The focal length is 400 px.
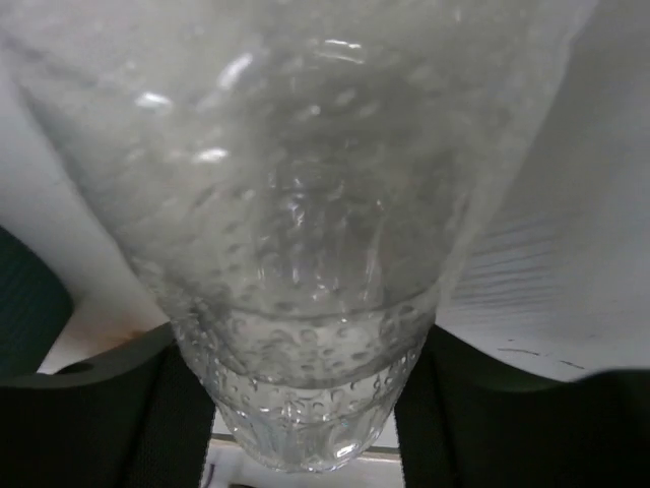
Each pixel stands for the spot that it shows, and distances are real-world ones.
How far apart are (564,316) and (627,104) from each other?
8.2 centimetres

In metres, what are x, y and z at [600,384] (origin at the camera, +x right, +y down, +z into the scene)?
(0.023, 0.011, 0.033)

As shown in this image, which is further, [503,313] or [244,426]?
[503,313]

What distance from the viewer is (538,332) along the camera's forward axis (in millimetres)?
150

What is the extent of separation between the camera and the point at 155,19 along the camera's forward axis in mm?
83

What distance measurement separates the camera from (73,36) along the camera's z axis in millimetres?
91

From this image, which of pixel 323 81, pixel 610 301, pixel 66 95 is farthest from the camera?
pixel 610 301

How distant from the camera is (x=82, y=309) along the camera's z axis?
240 millimetres

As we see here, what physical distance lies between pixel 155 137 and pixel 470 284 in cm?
10.9

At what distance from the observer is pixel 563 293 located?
0.426ft

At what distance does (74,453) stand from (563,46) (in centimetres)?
10.9

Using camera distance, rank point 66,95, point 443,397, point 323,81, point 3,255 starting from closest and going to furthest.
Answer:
point 443,397 → point 323,81 → point 66,95 → point 3,255

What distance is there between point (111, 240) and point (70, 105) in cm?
7.5

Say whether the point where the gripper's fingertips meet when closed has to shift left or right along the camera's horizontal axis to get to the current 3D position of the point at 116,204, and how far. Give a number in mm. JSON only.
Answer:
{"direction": "left", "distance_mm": 64}

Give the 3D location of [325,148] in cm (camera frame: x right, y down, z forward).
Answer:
(0.0, -2.5, 9.8)

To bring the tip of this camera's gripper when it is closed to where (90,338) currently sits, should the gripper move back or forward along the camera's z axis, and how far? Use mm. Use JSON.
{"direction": "forward", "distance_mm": 129}

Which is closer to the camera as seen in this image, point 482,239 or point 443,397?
point 443,397

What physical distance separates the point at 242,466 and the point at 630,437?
57.6cm

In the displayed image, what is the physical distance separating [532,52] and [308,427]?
0.304 feet

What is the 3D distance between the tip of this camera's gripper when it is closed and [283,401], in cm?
6.4

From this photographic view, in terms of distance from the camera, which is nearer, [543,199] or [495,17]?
[495,17]

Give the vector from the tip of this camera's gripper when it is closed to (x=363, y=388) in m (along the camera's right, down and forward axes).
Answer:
(0.015, 0.015, -0.059)

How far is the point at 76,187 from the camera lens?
0.143 m

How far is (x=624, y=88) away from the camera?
79 millimetres

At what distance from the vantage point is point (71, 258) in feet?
0.628

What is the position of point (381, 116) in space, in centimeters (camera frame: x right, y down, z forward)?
(1.3, -3.0, 8.9)

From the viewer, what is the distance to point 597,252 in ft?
0.372
